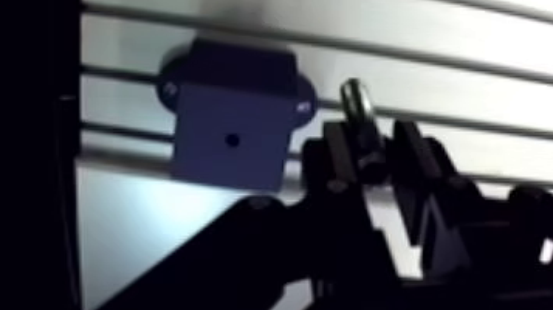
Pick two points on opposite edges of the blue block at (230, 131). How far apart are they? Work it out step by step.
Actual span ~ 9.9 cm
Endpoints: (222, 186), (244, 45)
Apparent span = sqrt((244 - 222)**2 + (186 - 45)**2) = 143 px
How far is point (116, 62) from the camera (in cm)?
43.1
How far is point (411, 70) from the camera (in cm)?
43.2
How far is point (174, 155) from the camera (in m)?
0.385
